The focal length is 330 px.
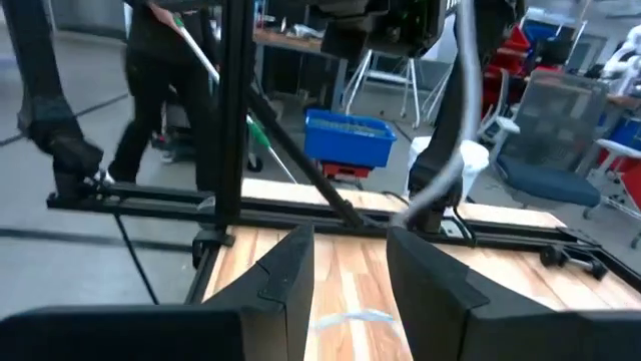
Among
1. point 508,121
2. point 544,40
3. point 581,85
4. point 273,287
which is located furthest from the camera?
point 544,40

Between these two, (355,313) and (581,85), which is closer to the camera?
(355,313)

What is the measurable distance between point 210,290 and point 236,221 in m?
0.150

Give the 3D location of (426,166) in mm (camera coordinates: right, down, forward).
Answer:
(175, -25, 545)

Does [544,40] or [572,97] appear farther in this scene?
[544,40]

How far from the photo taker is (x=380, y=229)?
0.576m

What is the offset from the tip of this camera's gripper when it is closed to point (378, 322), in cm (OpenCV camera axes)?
(6.1, 16.0, 30.2)

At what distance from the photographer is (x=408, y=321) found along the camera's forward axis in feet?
0.282

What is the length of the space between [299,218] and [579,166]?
229.1cm

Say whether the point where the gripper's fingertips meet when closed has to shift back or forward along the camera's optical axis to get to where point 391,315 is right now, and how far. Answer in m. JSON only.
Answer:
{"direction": "forward", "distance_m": 0.316}

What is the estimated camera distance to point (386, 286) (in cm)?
47.3

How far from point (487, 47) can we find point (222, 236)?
18.65 inches

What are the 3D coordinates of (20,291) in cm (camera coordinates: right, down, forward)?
(-114.2, 41.3, 121.7)

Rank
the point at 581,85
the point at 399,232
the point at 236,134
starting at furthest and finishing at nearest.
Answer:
the point at 581,85
the point at 236,134
the point at 399,232

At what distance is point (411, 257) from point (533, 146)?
2.461m

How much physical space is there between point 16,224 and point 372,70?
13.570 ft

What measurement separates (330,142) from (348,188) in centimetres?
39.6

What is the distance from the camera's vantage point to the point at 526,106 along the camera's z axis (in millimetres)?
2119

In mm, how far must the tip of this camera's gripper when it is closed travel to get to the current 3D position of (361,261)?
424

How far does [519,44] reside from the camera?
12.030 ft

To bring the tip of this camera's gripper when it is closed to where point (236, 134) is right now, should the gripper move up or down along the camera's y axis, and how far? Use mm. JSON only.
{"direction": "up", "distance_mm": 88}

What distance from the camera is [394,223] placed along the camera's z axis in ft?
1.990

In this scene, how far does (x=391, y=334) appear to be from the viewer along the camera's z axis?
396 millimetres

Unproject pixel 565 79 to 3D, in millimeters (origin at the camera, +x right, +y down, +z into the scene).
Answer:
(1565, -657, 2064)

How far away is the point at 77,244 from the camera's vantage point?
1.479 m

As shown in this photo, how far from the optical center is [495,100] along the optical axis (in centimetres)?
355.6
